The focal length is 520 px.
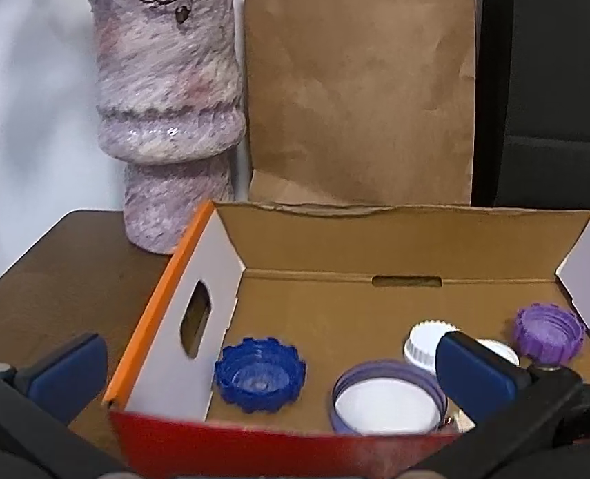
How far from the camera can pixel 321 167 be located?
1.504 ft

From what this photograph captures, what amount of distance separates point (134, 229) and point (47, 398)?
37.8 centimetres

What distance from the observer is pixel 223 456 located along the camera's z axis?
20.8 centimetres

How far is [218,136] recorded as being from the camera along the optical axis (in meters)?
0.417

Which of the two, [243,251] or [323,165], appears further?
[323,165]

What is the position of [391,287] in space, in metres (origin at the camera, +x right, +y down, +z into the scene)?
(0.079, 0.040, 0.418)

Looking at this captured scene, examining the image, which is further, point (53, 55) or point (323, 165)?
point (53, 55)

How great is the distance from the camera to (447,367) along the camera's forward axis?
133 millimetres

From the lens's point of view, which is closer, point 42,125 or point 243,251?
point 243,251

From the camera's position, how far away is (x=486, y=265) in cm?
41.5

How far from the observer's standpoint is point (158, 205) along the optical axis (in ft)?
1.450

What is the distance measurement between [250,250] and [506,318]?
214 mm

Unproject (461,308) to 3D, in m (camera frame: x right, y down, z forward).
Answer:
(0.132, 0.056, 0.392)

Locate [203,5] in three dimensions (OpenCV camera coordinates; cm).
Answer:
(-7.1, -18.3, 36.8)

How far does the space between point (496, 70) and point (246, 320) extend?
0.284m

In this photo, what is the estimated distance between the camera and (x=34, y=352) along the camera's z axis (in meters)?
0.335

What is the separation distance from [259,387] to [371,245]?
168mm

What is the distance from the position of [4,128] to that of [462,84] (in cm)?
52.0

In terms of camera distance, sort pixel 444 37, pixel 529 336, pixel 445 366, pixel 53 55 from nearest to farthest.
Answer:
pixel 445 366 < pixel 529 336 < pixel 444 37 < pixel 53 55

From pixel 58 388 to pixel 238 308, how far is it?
284 mm

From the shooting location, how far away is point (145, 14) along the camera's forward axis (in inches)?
13.89

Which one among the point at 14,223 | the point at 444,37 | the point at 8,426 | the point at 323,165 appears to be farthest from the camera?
the point at 14,223

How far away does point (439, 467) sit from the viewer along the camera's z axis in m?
0.067
